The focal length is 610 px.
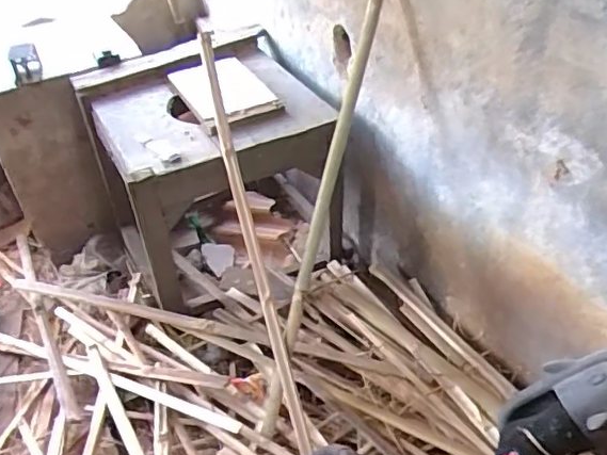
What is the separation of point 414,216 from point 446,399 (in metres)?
0.334

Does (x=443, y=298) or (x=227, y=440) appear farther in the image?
(x=443, y=298)

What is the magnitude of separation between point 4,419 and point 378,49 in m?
0.946

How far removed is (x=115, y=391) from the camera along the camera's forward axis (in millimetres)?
1093

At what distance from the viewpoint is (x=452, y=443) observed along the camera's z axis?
3.302 feet

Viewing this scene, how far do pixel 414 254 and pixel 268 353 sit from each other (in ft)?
1.139

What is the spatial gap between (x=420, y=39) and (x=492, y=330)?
0.509 metres

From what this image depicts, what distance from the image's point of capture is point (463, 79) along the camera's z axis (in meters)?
0.886

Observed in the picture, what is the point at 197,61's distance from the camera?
1185mm

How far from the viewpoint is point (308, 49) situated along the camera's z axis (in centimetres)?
121.3

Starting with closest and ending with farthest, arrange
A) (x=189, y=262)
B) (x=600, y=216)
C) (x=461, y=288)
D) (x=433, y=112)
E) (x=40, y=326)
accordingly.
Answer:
1. (x=600, y=216)
2. (x=433, y=112)
3. (x=461, y=288)
4. (x=40, y=326)
5. (x=189, y=262)

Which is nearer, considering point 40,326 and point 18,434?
point 18,434

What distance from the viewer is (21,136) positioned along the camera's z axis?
3.949 feet

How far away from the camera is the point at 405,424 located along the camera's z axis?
1026mm

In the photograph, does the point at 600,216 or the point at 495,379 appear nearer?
the point at 600,216

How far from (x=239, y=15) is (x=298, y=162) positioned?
1.612ft

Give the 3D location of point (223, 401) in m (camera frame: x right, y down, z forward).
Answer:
(-0.142, 0.308, 1.075)

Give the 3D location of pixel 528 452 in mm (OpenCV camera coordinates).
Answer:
(300, 300, 816)

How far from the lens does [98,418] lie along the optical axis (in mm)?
1070

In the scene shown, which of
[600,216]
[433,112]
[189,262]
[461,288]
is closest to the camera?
[600,216]

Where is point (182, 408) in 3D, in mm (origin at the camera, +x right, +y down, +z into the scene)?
(-202, 303, 1013)

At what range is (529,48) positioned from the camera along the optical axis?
77.2 cm

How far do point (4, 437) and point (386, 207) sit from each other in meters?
0.823
